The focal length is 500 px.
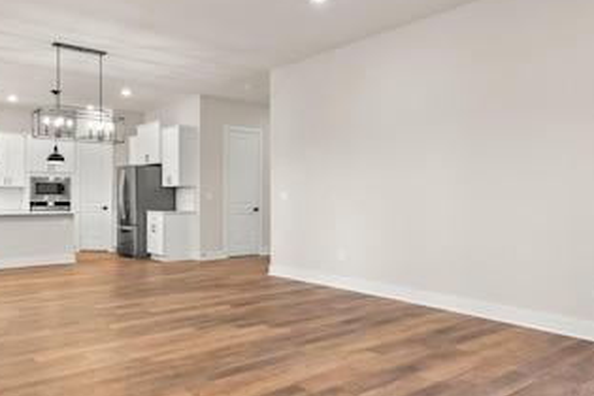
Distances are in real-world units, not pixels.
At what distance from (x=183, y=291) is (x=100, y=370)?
2.66 m

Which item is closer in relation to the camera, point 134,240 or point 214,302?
point 214,302

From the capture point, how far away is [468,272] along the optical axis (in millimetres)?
4633

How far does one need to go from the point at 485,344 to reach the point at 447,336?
0.30 metres

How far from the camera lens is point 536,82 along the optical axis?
13.5 ft

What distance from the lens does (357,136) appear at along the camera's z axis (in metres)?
5.87

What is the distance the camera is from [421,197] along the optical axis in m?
5.08

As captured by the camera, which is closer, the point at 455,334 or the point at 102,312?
the point at 455,334

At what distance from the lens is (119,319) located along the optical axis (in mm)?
4460

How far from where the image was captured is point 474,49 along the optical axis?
460 centimetres

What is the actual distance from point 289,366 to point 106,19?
394 cm

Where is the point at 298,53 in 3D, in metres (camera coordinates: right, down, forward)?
(0.03, -1.85, 6.35)

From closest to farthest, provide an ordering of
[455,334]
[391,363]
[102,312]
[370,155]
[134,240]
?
[391,363] < [455,334] < [102,312] < [370,155] < [134,240]

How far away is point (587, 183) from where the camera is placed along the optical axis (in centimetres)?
382

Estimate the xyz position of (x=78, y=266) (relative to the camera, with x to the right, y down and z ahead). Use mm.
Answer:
(-3520, 1108, 8082)

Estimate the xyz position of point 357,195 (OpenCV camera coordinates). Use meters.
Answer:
(0.72, -0.04, 5.88)

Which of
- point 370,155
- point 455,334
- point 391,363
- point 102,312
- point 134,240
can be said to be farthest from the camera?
point 134,240

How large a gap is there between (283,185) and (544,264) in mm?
3799

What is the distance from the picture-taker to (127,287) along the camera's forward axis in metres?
6.11

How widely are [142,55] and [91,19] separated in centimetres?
130

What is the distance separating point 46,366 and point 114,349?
0.46 m

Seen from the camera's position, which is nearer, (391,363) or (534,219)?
(391,363)

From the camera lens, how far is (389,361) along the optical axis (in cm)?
332
